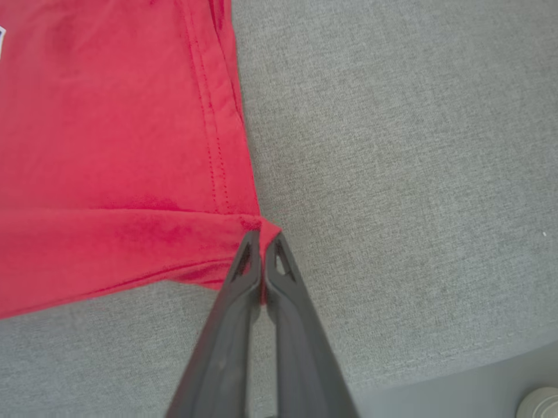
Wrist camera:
Find the distance between the spot at pixel column 433, row 53 and the camera. I need it in millimeters. A rough figure will do.
=> 166 millimeters.
how far is it the spot at pixel column 137, row 22 to the spot at pixel column 433, row 53
I need it in millimeters. A rough figure will do.
=> 171 millimeters.
From where this photo was taken, how far away is the spot at pixel column 422, row 18 in millimeters? A rough figure will do.
=> 171 millimeters.
Determine whether the spot at pixel column 470, row 270 or the spot at pixel column 240, row 24 is closer to the camera.
=> The spot at pixel column 470, row 270.
Under 400 millimeters from the camera, the spot at pixel column 352, row 50?
=> Yes.
From where this photo was taken, how far away is the spot at pixel column 495, row 67 in millimeters? A rough figure will do.
=> 164 millimeters.
How far off is the spot at pixel column 137, row 22 from whoever took this picture in millimeters? A rough figure will do.
=> 171 millimeters.
